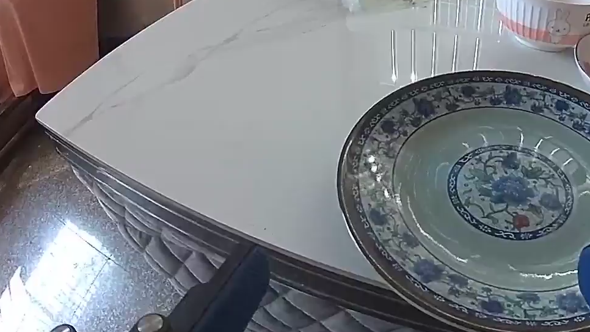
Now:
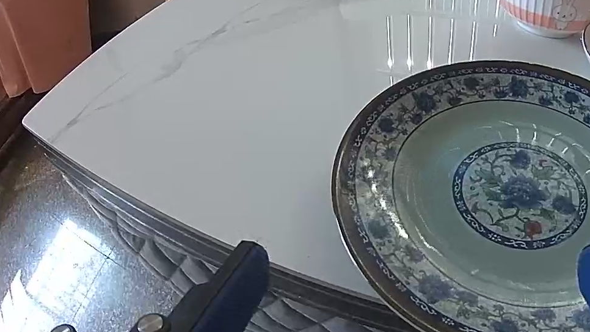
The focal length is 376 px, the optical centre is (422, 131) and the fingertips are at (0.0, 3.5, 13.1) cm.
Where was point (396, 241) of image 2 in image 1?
[394, 229]
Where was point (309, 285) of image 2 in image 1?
[312, 270]
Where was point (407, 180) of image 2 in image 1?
[406, 175]
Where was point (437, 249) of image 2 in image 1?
[432, 236]
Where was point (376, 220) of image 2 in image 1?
[376, 210]
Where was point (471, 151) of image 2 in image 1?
[466, 152]
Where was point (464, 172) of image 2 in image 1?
[459, 171]
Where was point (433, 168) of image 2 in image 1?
[430, 166]
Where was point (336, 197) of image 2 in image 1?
[341, 187]
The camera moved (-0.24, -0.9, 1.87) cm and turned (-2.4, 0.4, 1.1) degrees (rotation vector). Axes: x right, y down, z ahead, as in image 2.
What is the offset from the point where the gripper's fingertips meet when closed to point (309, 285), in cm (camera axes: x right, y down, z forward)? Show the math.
Same point in image 1: (312, 270)
Lens distortion: too large to triangulate
Depth ~ 16.3 cm
Right of the camera ~ -5.4 cm
Down from the camera ~ 7.3 cm
From the fingertips = (right, down, depth) - fingertips = (-5.4, 7.3, 16.3) - (0.0, 3.5, 13.1) = (-5.4, 3.8, 3.2) cm
Would the fingertips close on that exact spot? no
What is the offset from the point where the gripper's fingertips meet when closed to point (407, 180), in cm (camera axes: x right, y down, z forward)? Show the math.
Same point in image 1: (406, 175)
Lens distortion: small
Without the rotation = (406, 175) rotated by (2.4, -0.4, -1.1) degrees = (404, 159)
Disparity in y = 159 - 180 = -21 px
Pixels from centre = 159 - 131 = 28 px
Depth = (focal length * move down - pixels from centre * move ahead) / disparity = (376 * (-0.9) - 28 * 1.87) / (-21) = (-338.4 - 52.36) / (-21) = -390.76 / (-21) = 18.6 cm
Right of the camera = (x - centre x) * depth / focal length = (407 - 422) * 18.6 / 376 = -0.7 cm
Down from the camera = (y - centre y) * depth / focal length = (180 - 131) * 18.6 / 376 = 2.4 cm
From the fingertips = (right, down, depth) - fingertips = (-0.7, 2.4, 18.6) - (0.0, 3.5, 13.1) = (-0.7, -1.1, 5.5) cm
Would the fingertips close on that exact spot? no
